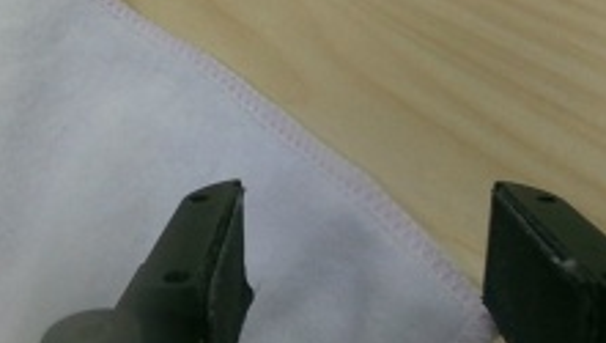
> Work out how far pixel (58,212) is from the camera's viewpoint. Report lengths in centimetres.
12.3
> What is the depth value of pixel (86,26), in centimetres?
16.4
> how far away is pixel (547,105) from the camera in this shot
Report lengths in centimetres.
14.4
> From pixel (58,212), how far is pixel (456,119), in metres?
0.092
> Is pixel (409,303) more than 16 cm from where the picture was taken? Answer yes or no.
no
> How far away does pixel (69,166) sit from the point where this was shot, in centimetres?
13.2
